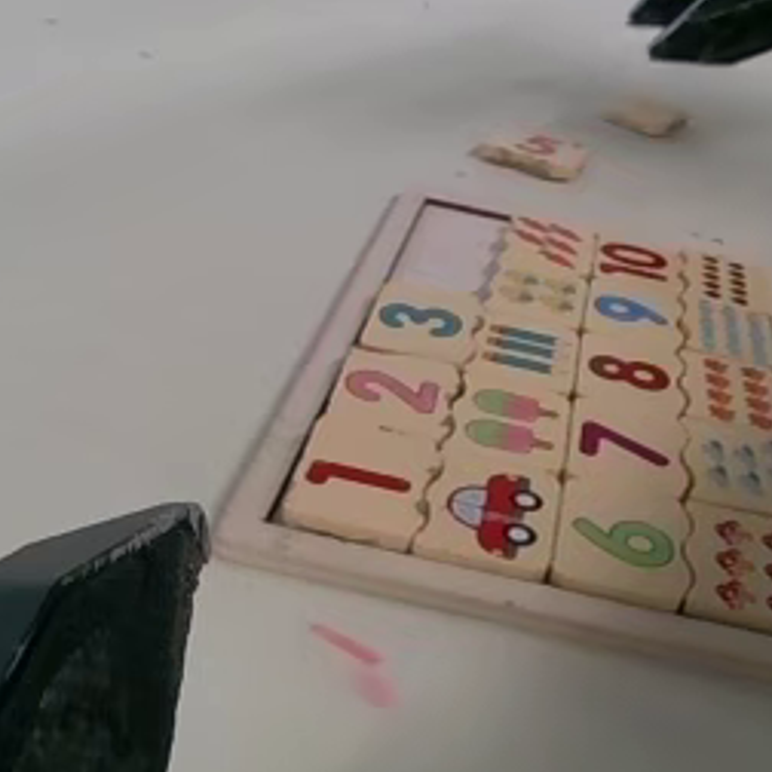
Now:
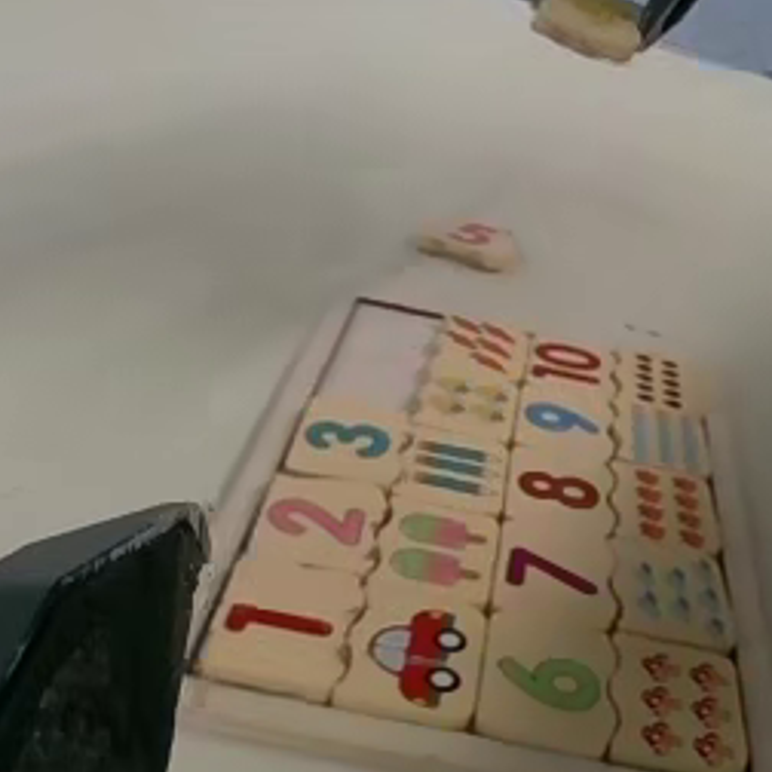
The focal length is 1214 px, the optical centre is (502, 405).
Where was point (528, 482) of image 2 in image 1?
[598, 365]
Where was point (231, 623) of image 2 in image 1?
[312, 476]
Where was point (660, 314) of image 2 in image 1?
[726, 222]
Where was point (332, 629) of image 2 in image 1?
[410, 486]
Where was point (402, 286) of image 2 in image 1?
[469, 190]
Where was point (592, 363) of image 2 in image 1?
[659, 262]
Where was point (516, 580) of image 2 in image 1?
[589, 451]
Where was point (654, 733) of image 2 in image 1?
[728, 590]
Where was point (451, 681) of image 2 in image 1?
[528, 536]
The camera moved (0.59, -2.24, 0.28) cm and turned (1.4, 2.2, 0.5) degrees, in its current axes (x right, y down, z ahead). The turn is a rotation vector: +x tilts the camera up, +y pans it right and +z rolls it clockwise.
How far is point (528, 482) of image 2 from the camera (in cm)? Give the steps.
Match in image 1: (598, 365)
Lens distortion: small
With the camera's turn undone = (598, 365) rotated by (-1.4, -2.2, -0.5) degrees = (551, 394)
Shift in y = 394 − 482 = -88 px
Pixels from centre = 394 − 405 = -11 px
Depth = (focal length × move down − pixels from centre × move ahead) / shift = (1214 × (-2.24) − (-11) × 0.28) / (-88) = (-2719.36 − (-3.08)) / (-88) = -2716.28 / (-88) = 30.9 cm
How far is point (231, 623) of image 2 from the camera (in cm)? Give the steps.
Match in image 1: (312, 476)
Lens distortion: small
With the camera's turn undone = (312, 476) rotated by (-1.4, -2.2, -0.5) degrees = (264, 508)
Shift in y = 508 − 623 = -115 px
Pixels from centre = 508 − 405 = 103 px
Depth = (focal length × move down − pixels from centre × move ahead) / shift = (1214 × (-2.24) − 103 × 0.28) / (-115) = (-2719.36 − 28.84) / (-115) = -2748.2 / (-115) = 23.9 cm
